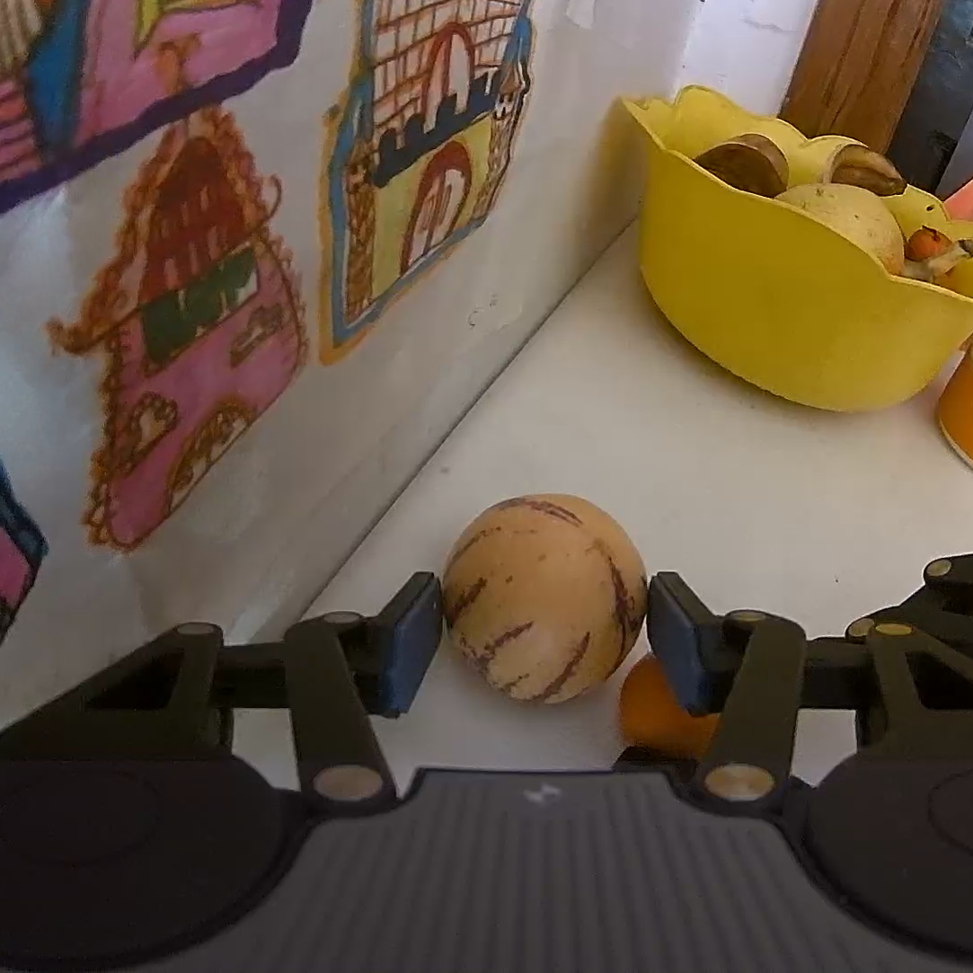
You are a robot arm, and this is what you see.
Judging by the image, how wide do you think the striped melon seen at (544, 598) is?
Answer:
2 inches
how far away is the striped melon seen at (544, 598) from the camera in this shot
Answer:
5 inches
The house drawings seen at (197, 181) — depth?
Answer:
3 inches
